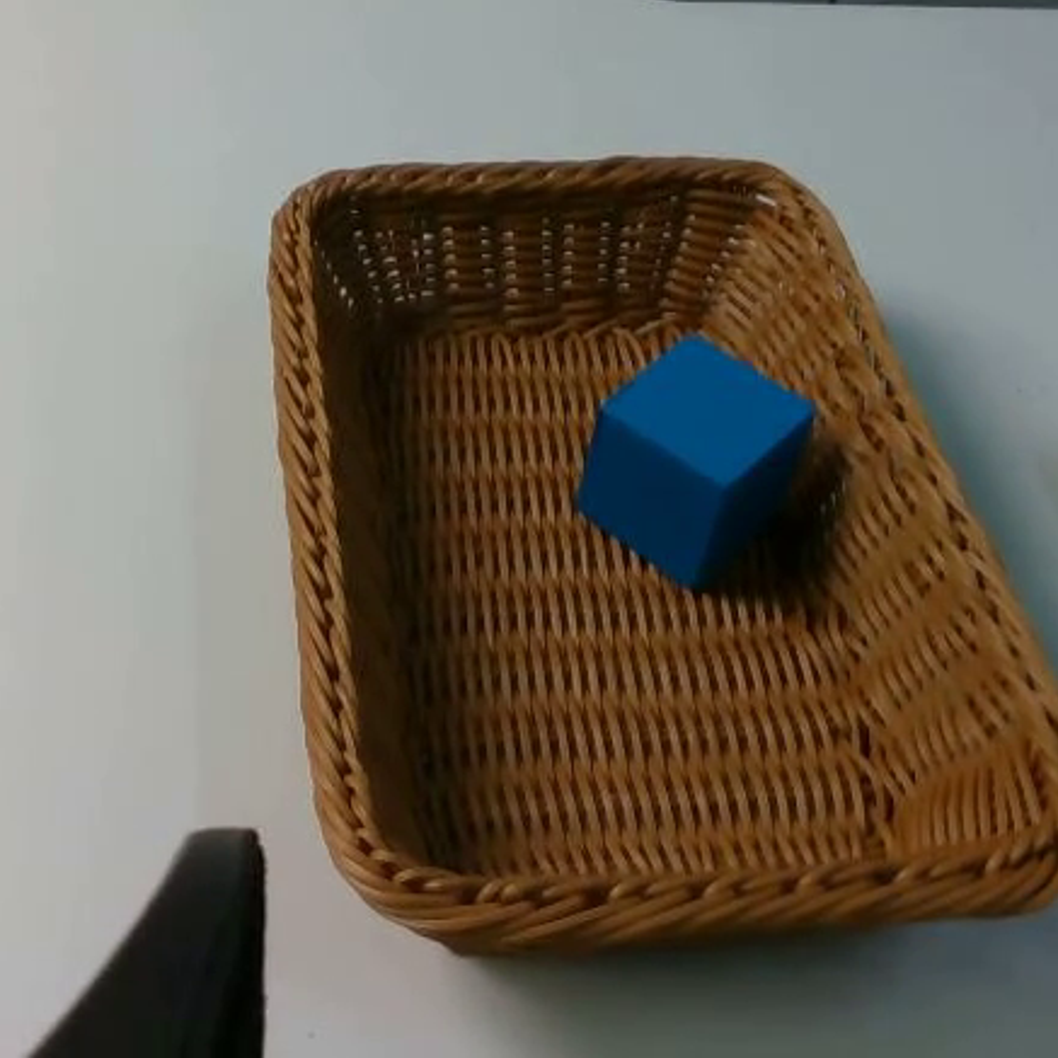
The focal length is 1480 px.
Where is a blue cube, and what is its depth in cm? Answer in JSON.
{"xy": [700, 439], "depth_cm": 45.7}
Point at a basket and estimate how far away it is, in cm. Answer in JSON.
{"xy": [577, 754], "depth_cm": 44.7}
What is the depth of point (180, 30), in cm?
71.8
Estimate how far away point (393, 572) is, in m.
0.490
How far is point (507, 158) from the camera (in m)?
0.658
